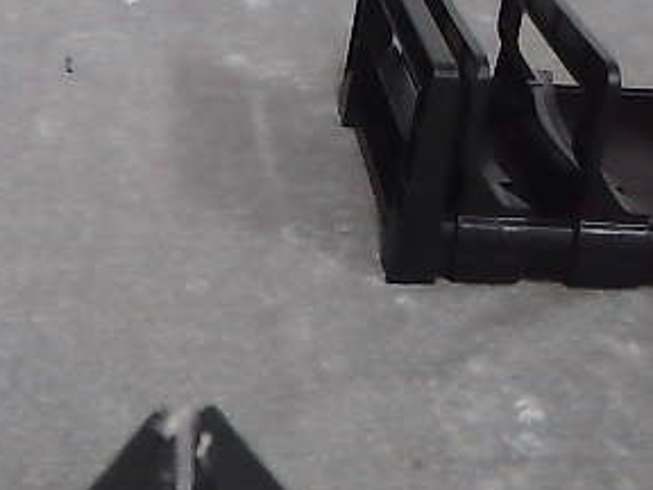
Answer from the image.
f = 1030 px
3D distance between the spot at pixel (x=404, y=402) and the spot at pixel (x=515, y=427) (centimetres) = 3.1
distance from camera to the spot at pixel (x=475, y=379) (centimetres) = 31.6
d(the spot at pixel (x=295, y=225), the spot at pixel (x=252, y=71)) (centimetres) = 12.3
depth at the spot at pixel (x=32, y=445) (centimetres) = 26.8
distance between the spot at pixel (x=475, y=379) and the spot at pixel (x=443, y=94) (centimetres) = 8.5
